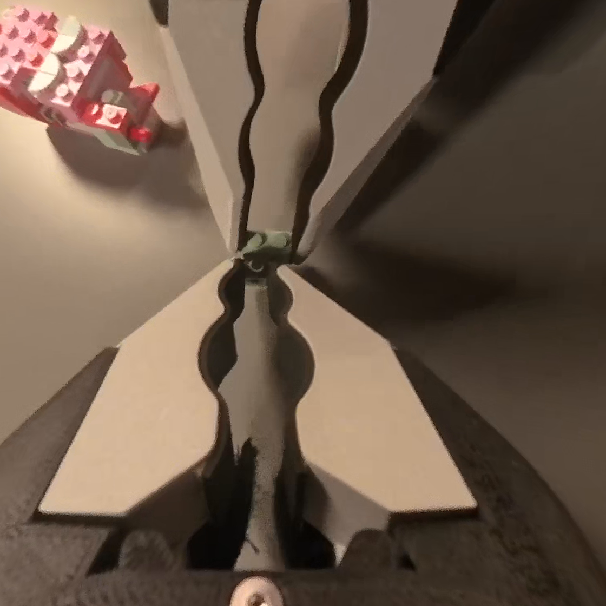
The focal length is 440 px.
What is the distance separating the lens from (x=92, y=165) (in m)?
0.18

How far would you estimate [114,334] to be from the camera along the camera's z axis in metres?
0.16

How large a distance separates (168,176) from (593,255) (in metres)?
0.15

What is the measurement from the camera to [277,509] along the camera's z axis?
13.7cm

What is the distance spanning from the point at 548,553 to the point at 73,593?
0.202ft

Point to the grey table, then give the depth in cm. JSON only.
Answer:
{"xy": [24, 268], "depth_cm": 16.8}

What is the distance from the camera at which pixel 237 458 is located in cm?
14.2

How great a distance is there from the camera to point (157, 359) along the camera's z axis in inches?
3.53

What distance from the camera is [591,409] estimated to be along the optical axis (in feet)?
0.45

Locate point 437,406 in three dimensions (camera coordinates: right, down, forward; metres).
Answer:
(0.024, 0.019, 0.084)

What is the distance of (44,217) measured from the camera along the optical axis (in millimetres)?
173

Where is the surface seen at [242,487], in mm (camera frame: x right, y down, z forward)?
(-21, 60, 140)

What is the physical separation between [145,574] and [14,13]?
7.43 inches

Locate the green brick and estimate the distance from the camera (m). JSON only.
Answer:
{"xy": [271, 239], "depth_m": 0.141}

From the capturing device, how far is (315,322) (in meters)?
0.10

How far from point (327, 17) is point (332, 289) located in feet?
0.38
